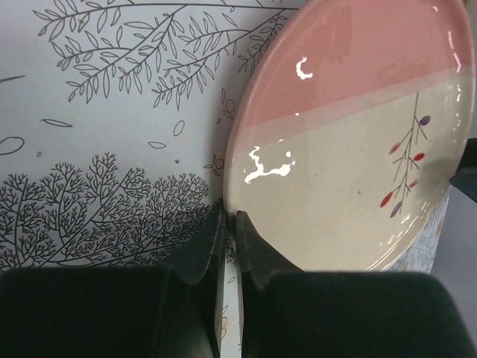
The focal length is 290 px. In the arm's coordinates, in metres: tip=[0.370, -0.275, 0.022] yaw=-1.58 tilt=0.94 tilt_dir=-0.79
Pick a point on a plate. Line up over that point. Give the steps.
Plate: at (352, 126)
Spot straight below the gripper: (230, 217)
Error right in the picture ≈ 0.081 m
Error up in the picture ≈ 0.043 m
Picture right, in the arm's axes = (cos(yaw), sin(yaw)) = (cos(-1.58), sin(-1.58)) = (-0.009, -1.000)
Picture up, in the arm's axes = (-sin(yaw), cos(yaw)) = (1.000, -0.009)
Move = error right × picture right + error up × picture up = 0.081 × (-0.009, -1.000) + 0.043 × (1.000, -0.009) = (0.042, -0.081) m
New position = tip + move = (0.370, -0.275) + (0.042, -0.081) = (0.412, -0.356) m
Length of the move = √(0.042² + (-0.081)²) = 0.091 m
Lined up to begin with (within 0.02 m)? 0.091 ≥ 0.02, so no
